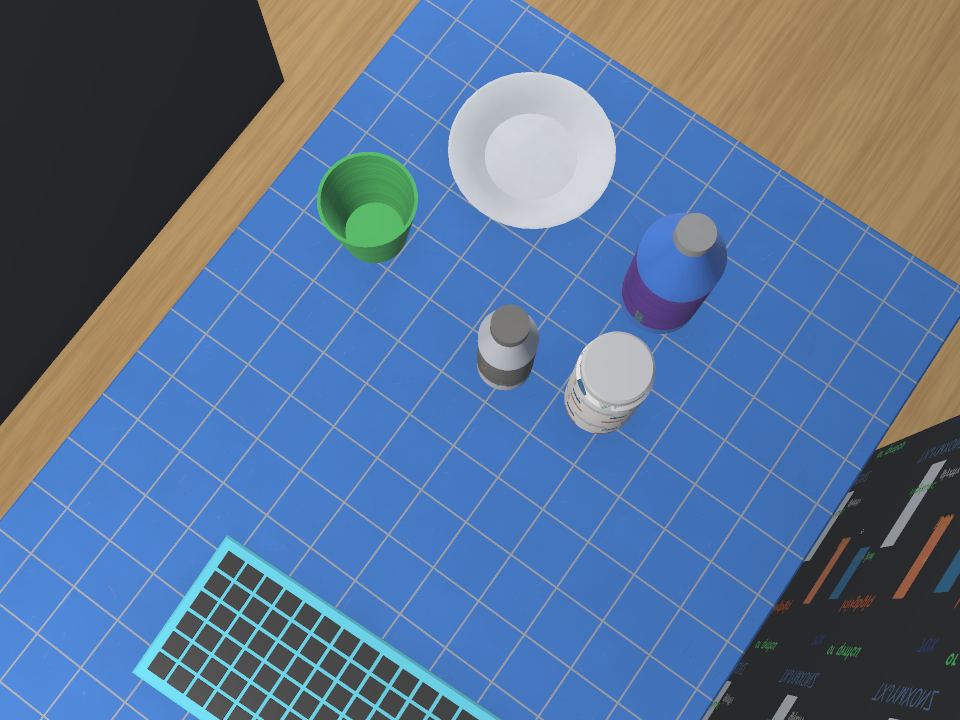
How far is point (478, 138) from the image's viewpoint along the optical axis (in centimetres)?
102.9

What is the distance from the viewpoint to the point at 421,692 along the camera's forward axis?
3.000 feet

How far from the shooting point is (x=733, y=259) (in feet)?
3.332

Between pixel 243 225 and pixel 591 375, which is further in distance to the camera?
pixel 243 225

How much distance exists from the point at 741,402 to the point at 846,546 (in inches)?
18.01

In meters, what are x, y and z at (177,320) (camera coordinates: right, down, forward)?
(-0.263, -0.034, 0.998)

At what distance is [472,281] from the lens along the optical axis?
1.008 m

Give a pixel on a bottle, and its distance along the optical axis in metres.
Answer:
(506, 347), 0.876 metres

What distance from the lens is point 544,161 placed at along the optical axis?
1030 mm

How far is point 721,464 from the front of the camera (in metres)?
0.975

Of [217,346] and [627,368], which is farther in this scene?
[217,346]

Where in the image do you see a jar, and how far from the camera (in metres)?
(609, 382), 0.854 metres

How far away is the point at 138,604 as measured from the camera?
944 mm

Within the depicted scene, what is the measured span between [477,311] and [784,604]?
2.244ft

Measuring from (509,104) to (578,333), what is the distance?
0.717ft

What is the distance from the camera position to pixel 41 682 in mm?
929

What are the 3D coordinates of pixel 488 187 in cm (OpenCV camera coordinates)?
(0.8, -15.3, 101.9)

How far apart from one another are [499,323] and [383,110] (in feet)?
0.945
